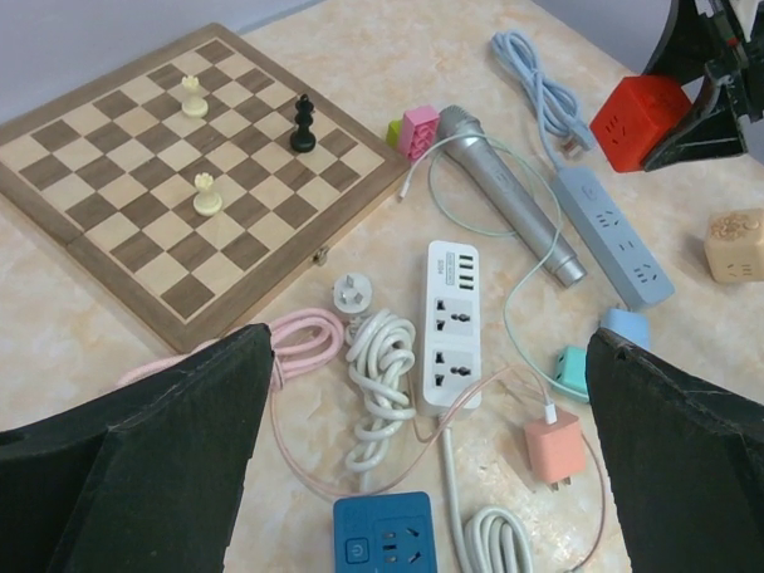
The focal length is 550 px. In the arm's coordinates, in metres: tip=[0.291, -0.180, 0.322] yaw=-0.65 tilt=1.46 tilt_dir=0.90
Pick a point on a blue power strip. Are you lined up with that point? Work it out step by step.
Blue power strip: at (382, 523)
Going straight down, the gripper lands at: (360, 499)
Gap right in the image ≈ 0.014 m
Gap up in the image ≈ -0.013 m
Image right, in the arm's axes = (cos(yaw), sin(yaw)) = (cos(-0.65), sin(-0.65)) = (0.796, -0.605)
Image up, in the arm's axes = (-sin(yaw), cos(yaw)) = (0.605, 0.796)
Move = gap right × image right + gap up × image up = 0.014 × (0.796, -0.605) + (-0.013) × (0.605, 0.796) = (0.003, -0.019) m
New position = tip + move = (0.291, -0.180) + (0.003, -0.019) = (0.294, -0.199) m
Distance to move = √(0.003² + (-0.019)²) = 0.019 m
Lined up (within 0.02 m)? 0.019 < 0.02, so yes
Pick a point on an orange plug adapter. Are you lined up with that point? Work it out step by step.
Orange plug adapter: at (553, 440)
Going straight down, the gripper lands at: (360, 499)
Gap right in the image ≈ 0.151 m
Gap up in the image ≈ 0.058 m
Image right, in the arm's axes = (cos(yaw), sin(yaw)) = (cos(-0.65), sin(-0.65)) = (0.796, -0.605)
Image up, in the arm's axes = (-sin(yaw), cos(yaw)) = (0.605, 0.796)
Move = gap right × image right + gap up × image up = 0.151 × (0.796, -0.605) + 0.058 × (0.605, 0.796) = (0.155, -0.045) m
New position = tip + move = (0.291, -0.180) + (0.155, -0.045) = (0.446, -0.225) m
Distance to move = √(0.155² + (-0.045)²) = 0.161 m
Lined up (within 0.02 m)? 0.161 ≥ 0.02, so no
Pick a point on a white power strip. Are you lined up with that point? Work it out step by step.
White power strip: at (449, 334)
Going straight down, the gripper lands at: (360, 499)
Gap right in the image ≈ 0.070 m
Gap up in the image ≈ 0.145 m
Image right, in the arm's axes = (cos(yaw), sin(yaw)) = (cos(-0.65), sin(-0.65)) = (0.796, -0.605)
Image up, in the arm's axes = (-sin(yaw), cos(yaw)) = (0.605, 0.796)
Move = gap right × image right + gap up × image up = 0.070 × (0.796, -0.605) + 0.145 × (0.605, 0.796) = (0.143, 0.073) m
New position = tip + move = (0.291, -0.180) + (0.143, 0.073) = (0.434, -0.107) m
Distance to move = √(0.143² + 0.073²) = 0.161 m
Lined up (within 0.02 m)? 0.161 ≥ 0.02, so no
